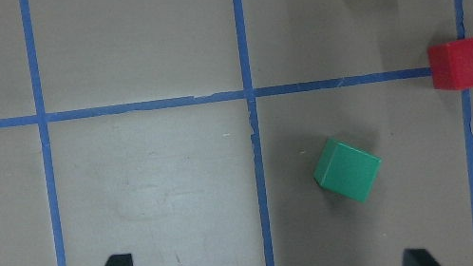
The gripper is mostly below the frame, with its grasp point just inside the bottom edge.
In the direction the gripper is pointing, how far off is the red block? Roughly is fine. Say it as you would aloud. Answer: twenty-nine centimetres
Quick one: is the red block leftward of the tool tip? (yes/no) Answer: no
